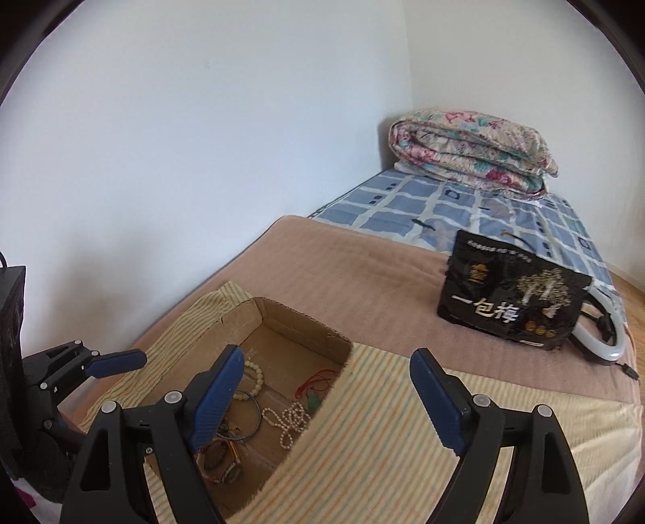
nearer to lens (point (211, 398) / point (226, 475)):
Point (211, 398).
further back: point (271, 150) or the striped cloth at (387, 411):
Point (271, 150).
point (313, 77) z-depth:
52 cm.
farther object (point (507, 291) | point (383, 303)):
Point (383, 303).
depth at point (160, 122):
29 cm.
